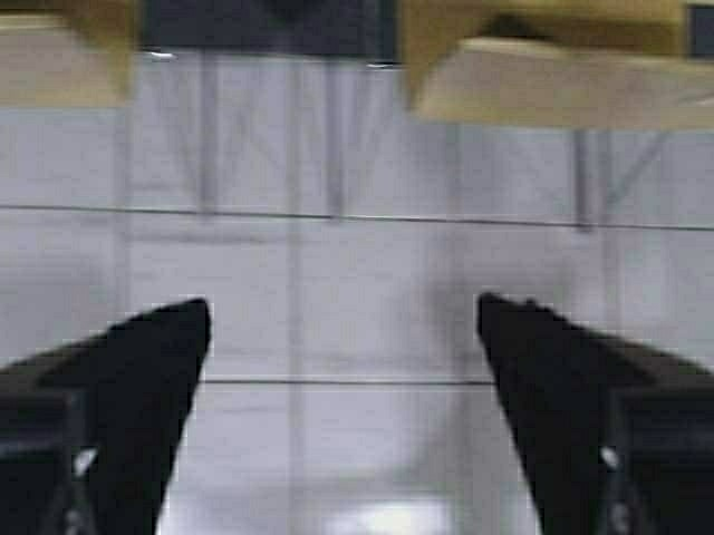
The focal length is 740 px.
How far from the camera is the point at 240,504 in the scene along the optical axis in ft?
3.910

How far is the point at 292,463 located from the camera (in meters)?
1.206

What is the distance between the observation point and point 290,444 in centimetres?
120.8

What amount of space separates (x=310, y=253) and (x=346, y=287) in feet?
0.267

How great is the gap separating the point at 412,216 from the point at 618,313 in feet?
1.308

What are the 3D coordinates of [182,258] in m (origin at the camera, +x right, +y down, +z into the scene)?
(-0.286, -0.050, 1.207)

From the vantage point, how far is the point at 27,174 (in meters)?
1.179

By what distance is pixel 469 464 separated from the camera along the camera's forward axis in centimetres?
123.9

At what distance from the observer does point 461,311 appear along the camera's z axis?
1259 millimetres

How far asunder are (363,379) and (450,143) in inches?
16.83

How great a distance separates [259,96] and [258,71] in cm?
4.2

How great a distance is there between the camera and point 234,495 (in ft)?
3.910

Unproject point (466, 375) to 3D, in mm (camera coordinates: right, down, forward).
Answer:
(183, 146, 1251)

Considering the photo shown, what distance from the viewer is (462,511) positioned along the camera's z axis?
4.041 feet

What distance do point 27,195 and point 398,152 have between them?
1.987 feet

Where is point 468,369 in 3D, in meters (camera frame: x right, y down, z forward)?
(0.185, 0.137, 1.252)

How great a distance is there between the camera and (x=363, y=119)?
1236 millimetres

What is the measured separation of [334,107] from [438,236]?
10.96 inches
